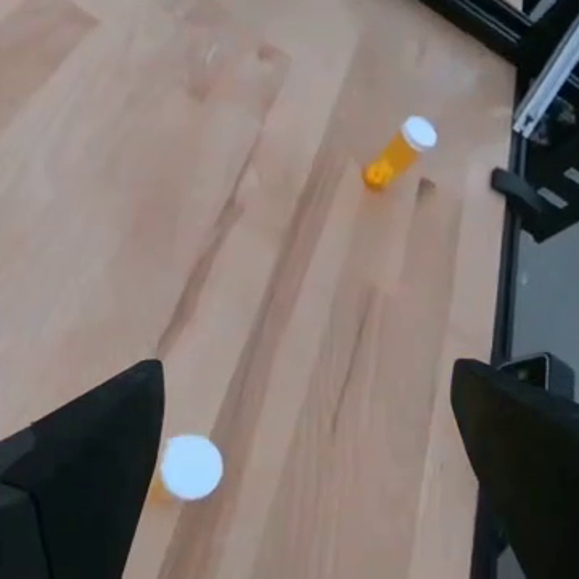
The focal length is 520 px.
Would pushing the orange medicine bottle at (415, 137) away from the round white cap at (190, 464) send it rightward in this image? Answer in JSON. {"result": "yes"}
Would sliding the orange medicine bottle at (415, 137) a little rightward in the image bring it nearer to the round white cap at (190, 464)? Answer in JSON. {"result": "no"}
